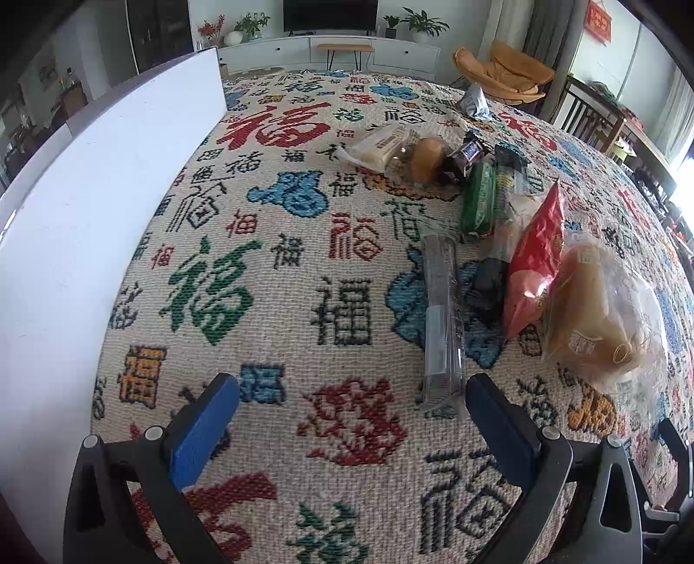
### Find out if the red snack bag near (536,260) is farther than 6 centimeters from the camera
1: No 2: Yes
2: Yes

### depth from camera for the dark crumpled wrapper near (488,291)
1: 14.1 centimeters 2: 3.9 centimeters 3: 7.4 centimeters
1: 14.1 centimeters

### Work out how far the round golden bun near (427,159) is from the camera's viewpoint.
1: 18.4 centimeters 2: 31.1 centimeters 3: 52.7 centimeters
1: 18.4 centimeters

